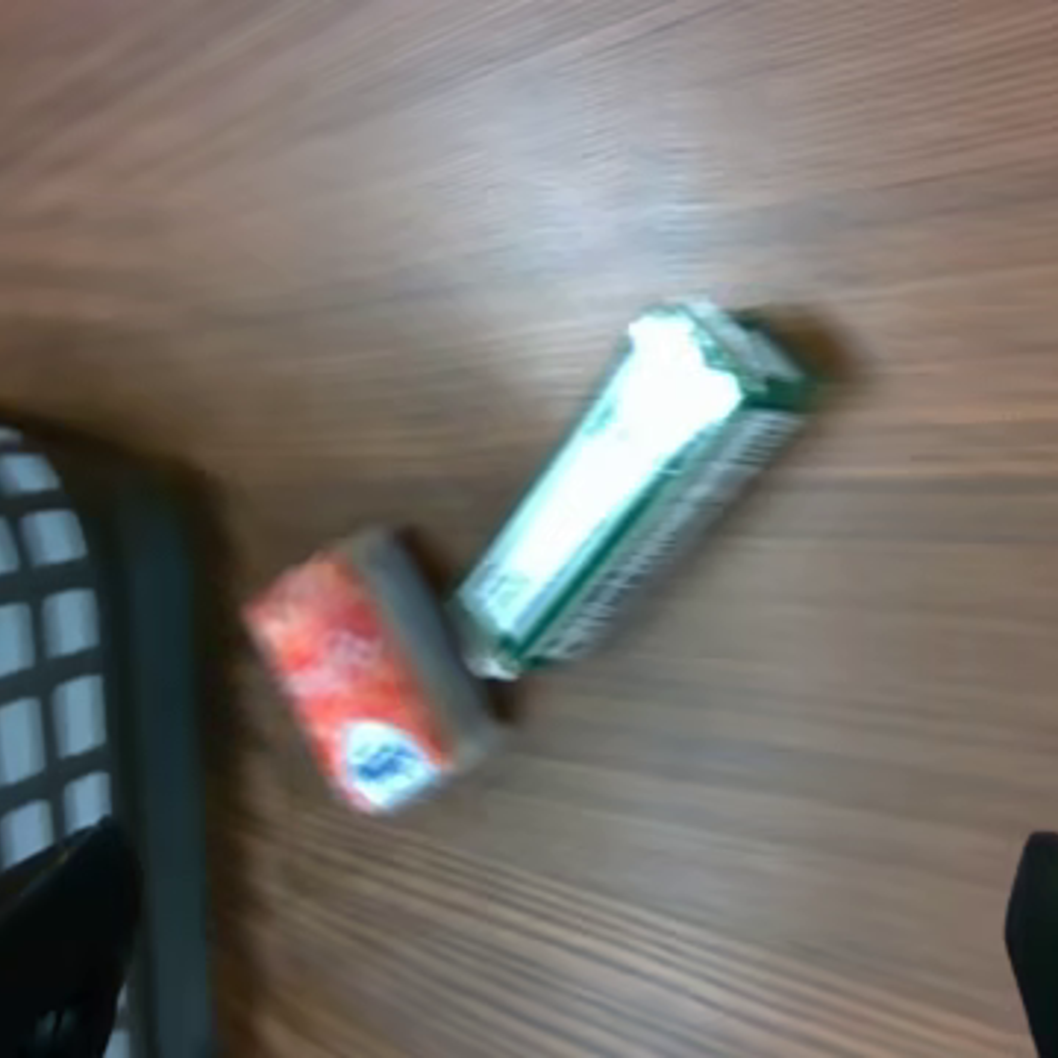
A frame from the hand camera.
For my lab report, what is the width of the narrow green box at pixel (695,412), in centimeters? Around 3.9 cm across.
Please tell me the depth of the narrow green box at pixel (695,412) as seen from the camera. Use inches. Roughly 7.7 in from the viewpoint.
